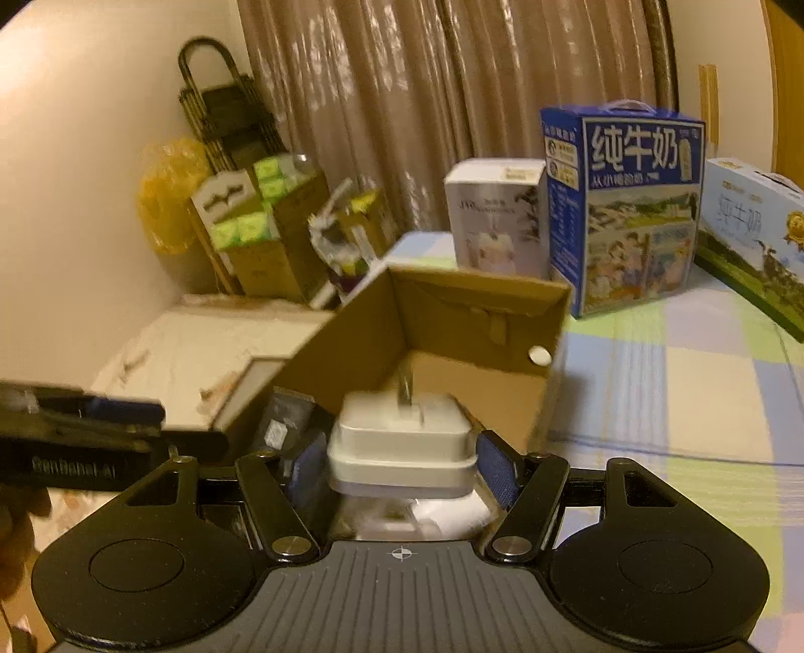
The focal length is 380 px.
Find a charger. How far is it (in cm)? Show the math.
Pixel: (402, 442)
Edge pixels: (330, 440), (475, 448)
Span in pixels = sqrt((475 - 330)**2 + (448 - 440)**2) = 145 px
Physical span ~ 5.0 cm
Depth = focal length * physical span / span in pixels = 380 * 5.0 / 145 = 13.1 cm
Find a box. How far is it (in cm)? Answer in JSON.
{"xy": [473, 302], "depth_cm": 39.8}
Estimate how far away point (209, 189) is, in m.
1.261
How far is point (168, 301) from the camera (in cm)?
147.5
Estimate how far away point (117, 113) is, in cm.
99.5
